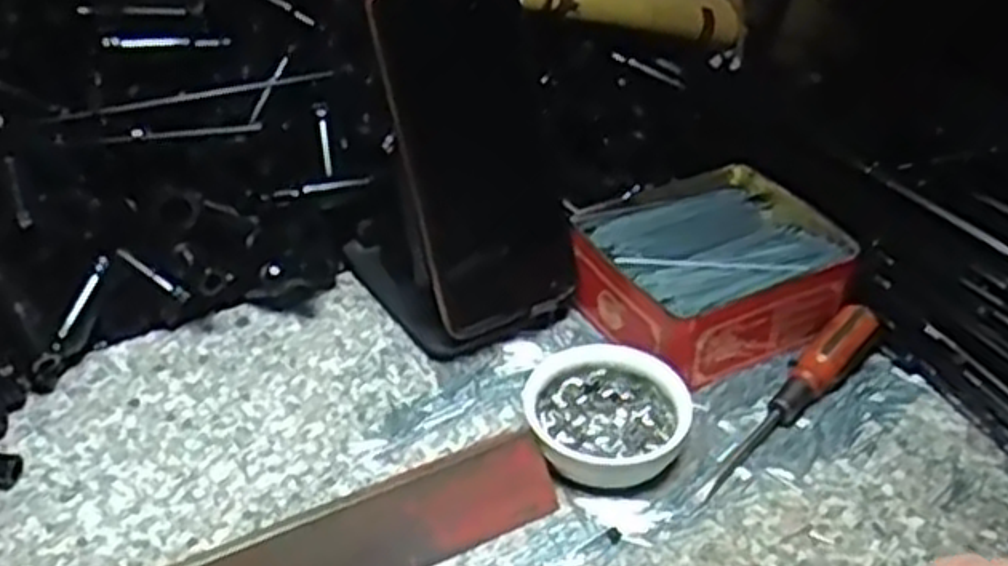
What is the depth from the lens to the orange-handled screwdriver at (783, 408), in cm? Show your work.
Edges: (876, 314), (699, 500)
Real size across the line of sight ≈ 11.7 cm
Size in the image = sqrt((876 - 699)^2 + (500 - 314)^2) = 257 px
Focal length ≈ 1060 px
Depth = focal length * real size / size in the image = 1060 * 11.7 / 257 = 48.3 cm
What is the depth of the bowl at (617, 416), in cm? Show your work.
Edges: (524, 416), (693, 416)
Real size across the line of sight ≈ 7.5 cm
Size in the image = 693 - 524 = 169 px
Depth = focal length * real size / size in the image = 1060 * 7.5 / 169 = 47.0 cm
